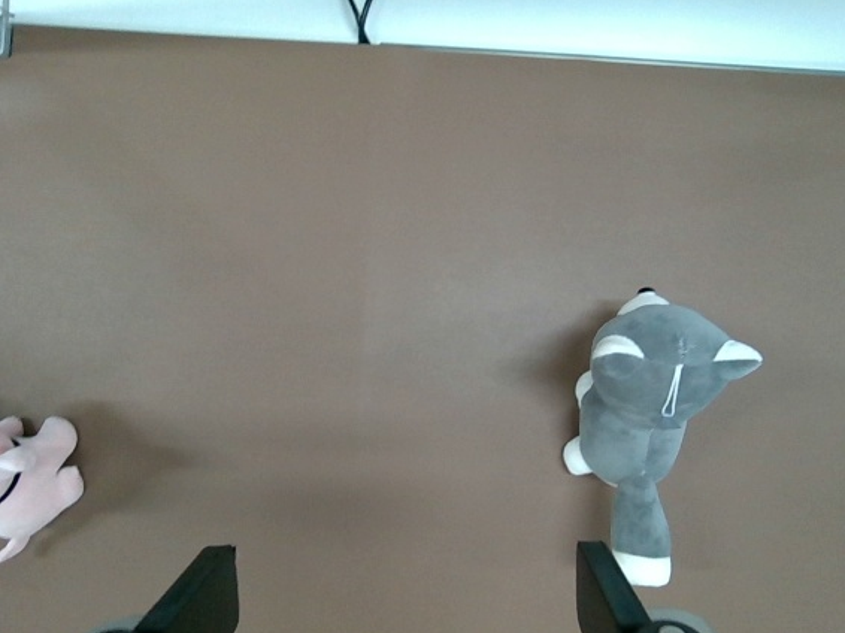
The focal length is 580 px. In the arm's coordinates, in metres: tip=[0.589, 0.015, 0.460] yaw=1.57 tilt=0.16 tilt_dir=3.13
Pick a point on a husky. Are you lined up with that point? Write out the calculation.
Husky: pixel (654, 414)
Spot straight below the gripper: (431, 417)
Offset right in the picture ≈ 0.197 m
Offset up in the picture ≈ 0.010 m
Picture right, in the arm's axes = (cos(yaw), sin(yaw)) = (cos(1.57), sin(1.57)) = (0.001, 1.000)
Picture up, in the arm's axes = (-sin(yaw), cos(yaw)) = (-1.000, 0.001)
Move = offset right × picture right + offset up × picture up = 0.197 × (0.001, 1.000) + 0.010 × (-1.000, 0.001) = (-0.010, 0.197) m
Goal = tip + move = (0.589, 0.015) + (-0.010, 0.197) = (0.579, 0.212) m
Distance to move = √((-0.010)² + 0.197²) = 0.197 m
Lined up (within 0.02 m)? 0.197 ≥ 0.02, so no
